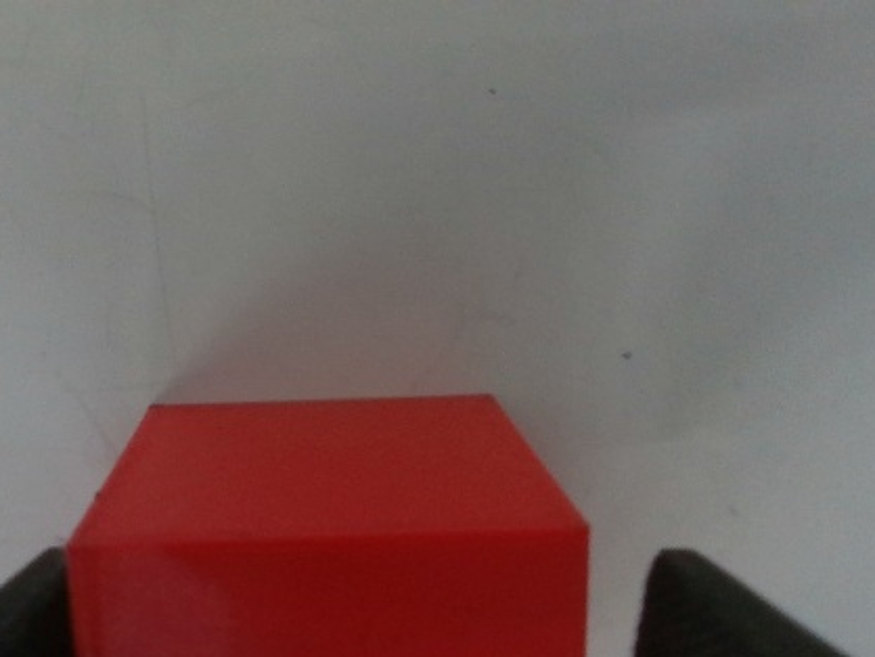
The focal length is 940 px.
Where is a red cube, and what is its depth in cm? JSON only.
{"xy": [329, 545], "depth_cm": 8.6}
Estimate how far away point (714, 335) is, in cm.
13.1
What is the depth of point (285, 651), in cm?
8.8
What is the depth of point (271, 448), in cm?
11.2
